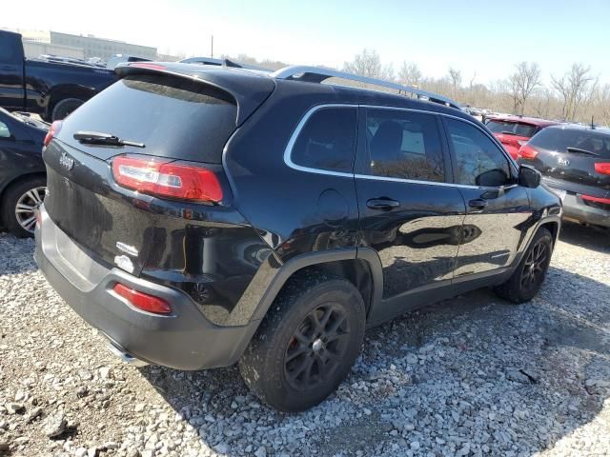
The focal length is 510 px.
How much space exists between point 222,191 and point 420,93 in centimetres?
202

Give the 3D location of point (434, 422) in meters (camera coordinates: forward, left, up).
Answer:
(3.04, -0.78, -1.17)

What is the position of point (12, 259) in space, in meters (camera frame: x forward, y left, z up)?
(4.56, 2.63, -0.28)

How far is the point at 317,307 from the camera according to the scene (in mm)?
2799

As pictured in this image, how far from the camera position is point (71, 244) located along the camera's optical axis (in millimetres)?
2709

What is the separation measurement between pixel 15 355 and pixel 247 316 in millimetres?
1730

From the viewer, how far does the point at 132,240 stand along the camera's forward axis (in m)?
2.33

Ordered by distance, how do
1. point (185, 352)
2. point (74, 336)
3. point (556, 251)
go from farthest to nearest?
1. point (556, 251)
2. point (74, 336)
3. point (185, 352)

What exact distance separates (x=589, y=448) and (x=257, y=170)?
253cm

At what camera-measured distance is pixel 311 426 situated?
2.88m

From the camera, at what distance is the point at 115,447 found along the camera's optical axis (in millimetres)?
2555

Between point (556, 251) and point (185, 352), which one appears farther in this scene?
point (556, 251)

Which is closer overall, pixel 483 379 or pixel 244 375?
pixel 244 375

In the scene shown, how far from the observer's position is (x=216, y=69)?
275 centimetres

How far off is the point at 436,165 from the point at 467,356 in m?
1.49

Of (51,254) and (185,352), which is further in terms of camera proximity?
(51,254)

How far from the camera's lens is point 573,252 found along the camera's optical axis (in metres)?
7.05

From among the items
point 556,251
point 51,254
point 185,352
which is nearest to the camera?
point 185,352

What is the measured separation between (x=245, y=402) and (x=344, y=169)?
4.87 feet

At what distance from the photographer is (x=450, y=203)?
354 cm

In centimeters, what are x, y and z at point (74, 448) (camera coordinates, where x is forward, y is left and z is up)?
(251, 114, -110)

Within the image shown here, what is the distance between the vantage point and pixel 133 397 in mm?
2928

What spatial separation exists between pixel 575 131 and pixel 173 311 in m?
7.26
